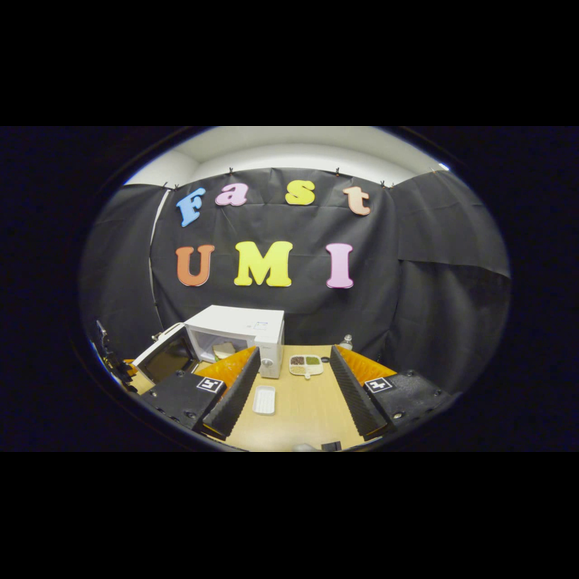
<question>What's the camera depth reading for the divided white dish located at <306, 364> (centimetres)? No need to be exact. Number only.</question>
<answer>63</answer>
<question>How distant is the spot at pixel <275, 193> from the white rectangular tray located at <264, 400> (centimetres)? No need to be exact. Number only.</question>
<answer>126</answer>
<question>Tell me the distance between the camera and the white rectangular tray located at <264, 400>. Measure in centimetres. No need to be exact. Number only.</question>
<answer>39</answer>
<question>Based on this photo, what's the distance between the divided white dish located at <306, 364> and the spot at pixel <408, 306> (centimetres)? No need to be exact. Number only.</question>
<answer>75</answer>
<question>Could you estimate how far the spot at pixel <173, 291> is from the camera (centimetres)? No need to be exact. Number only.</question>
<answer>84</answer>
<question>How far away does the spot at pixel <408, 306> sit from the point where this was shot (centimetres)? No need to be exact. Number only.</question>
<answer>71</answer>
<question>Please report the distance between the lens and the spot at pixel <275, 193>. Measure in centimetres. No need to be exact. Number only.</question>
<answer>75</answer>
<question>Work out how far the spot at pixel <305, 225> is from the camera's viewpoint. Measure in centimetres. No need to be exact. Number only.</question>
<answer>82</answer>
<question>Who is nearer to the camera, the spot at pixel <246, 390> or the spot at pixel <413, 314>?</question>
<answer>spot at pixel <246, 390></answer>
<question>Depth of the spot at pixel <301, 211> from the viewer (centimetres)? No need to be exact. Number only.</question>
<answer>79</answer>
